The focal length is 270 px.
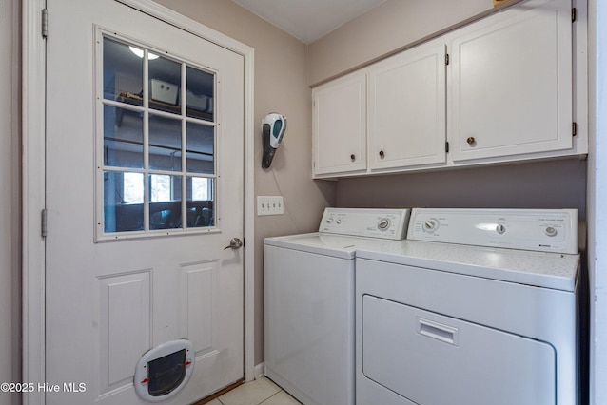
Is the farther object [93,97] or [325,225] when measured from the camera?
[325,225]

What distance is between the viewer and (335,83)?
196cm

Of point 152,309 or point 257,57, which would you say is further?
point 257,57

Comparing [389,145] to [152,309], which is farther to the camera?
[389,145]

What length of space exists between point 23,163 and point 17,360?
790 mm

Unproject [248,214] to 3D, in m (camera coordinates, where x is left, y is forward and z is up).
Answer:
(0.35, 1.74, -0.08)

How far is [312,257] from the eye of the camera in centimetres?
147

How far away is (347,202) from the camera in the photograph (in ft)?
7.37

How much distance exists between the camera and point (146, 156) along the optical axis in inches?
53.2

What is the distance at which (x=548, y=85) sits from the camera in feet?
3.79

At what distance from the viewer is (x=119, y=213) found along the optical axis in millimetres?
1291

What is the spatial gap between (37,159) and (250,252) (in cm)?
110

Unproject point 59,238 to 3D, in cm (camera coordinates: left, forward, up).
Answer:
(102, 114, -15)

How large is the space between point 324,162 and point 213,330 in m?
1.33

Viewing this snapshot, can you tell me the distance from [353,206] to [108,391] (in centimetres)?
183

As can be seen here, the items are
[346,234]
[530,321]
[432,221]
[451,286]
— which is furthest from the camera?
[346,234]

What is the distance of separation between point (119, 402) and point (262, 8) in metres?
2.33

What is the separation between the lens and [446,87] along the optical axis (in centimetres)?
145

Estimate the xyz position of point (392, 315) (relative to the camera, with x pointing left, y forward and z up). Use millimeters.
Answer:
(-382, 1164, -484)

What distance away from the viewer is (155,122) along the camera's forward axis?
4.58 feet

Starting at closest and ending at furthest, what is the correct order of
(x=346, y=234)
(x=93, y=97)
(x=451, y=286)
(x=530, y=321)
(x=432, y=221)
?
(x=530, y=321)
(x=451, y=286)
(x=93, y=97)
(x=432, y=221)
(x=346, y=234)

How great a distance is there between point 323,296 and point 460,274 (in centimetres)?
67

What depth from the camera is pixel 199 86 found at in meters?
1.56
